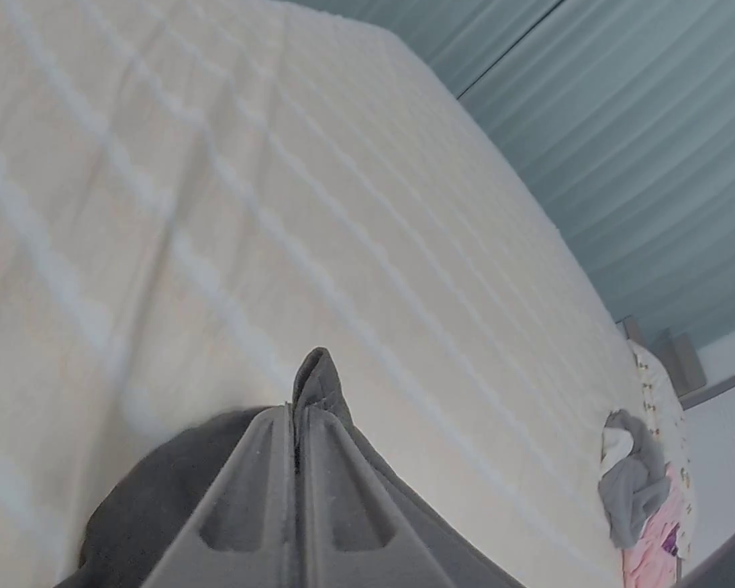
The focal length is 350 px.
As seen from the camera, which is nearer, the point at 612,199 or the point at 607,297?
the point at 612,199

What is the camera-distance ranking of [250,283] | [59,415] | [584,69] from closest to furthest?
1. [59,415]
2. [250,283]
3. [584,69]

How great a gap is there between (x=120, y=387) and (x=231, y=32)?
1.392ft

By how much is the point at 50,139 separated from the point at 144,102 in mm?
87

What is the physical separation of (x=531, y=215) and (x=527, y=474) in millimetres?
768

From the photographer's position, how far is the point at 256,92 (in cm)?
31.3

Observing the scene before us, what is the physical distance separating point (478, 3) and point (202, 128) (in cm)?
144.2

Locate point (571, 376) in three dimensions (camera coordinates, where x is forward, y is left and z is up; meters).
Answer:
(0.601, -0.367, -0.153)

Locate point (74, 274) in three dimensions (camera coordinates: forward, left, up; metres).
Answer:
(0.138, 0.146, 0.005)

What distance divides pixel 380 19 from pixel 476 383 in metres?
1.543

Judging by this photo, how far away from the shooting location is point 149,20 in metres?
0.244

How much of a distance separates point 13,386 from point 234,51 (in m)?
0.392

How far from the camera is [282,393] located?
0.204m

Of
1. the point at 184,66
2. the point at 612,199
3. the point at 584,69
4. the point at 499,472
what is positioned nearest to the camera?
the point at 184,66

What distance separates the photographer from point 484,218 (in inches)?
24.24

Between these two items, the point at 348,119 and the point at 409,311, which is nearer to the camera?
the point at 409,311

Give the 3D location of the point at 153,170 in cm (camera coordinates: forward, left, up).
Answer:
(19.4, 14.1, 8.0)

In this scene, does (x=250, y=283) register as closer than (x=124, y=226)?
No

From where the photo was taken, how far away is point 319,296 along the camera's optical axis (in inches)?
10.16

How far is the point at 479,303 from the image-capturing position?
446 millimetres

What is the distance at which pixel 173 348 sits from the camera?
0.166 metres

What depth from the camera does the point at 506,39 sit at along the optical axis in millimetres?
1133

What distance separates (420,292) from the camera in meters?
0.359
